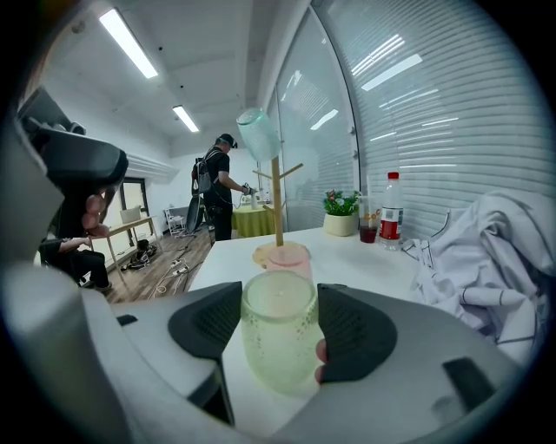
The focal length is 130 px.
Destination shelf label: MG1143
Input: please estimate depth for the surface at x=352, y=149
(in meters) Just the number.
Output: 0.489
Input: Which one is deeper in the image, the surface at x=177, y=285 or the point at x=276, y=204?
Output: surface at x=177, y=285
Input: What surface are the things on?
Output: A white tabletop.
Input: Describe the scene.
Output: A gripper holds a pale green cup over a white table with a wooden rack, a potted plant, a bottle and a crumpled pale cloth. Behind the table, a person in dark clothes and a cap stands by another table with a green cloth. The room is bright, with ceiling lights and blinds behind glass on the right.
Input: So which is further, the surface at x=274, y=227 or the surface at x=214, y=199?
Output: surface at x=274, y=227
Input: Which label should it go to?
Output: MG1143
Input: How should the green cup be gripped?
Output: Hold it gently around its sides and keep it upright, since it may be breakable.
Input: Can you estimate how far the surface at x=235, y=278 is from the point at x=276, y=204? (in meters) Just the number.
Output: 0.207
